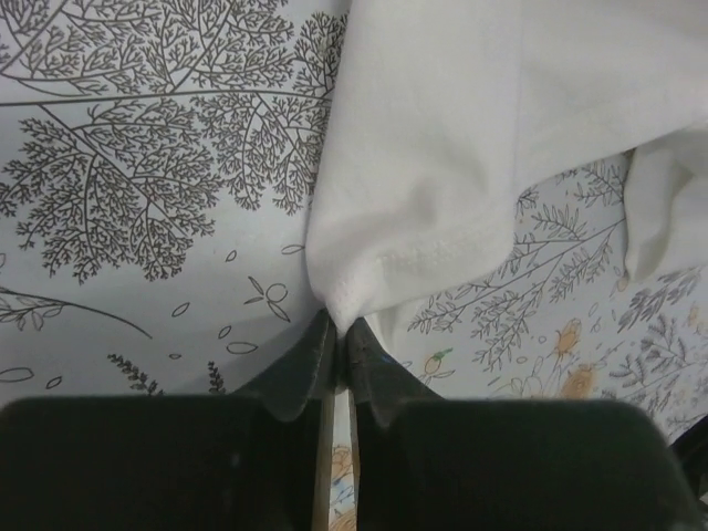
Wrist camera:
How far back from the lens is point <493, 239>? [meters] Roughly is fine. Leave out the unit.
0.15
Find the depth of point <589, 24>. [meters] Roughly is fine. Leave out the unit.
0.16
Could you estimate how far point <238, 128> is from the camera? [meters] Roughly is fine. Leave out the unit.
0.12
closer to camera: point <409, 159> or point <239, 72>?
point <239, 72>
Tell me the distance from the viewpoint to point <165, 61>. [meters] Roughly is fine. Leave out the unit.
0.11
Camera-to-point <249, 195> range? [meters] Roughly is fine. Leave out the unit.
0.13
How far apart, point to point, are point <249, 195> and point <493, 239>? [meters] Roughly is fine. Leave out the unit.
0.08
